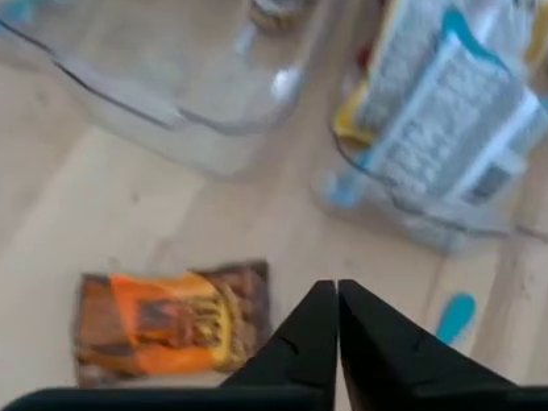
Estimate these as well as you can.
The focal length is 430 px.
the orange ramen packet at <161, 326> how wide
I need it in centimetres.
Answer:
6 centimetres
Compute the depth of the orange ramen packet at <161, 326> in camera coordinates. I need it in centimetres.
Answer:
Approximately 27 centimetres.
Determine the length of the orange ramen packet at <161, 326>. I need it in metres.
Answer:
Roughly 0.12 metres.
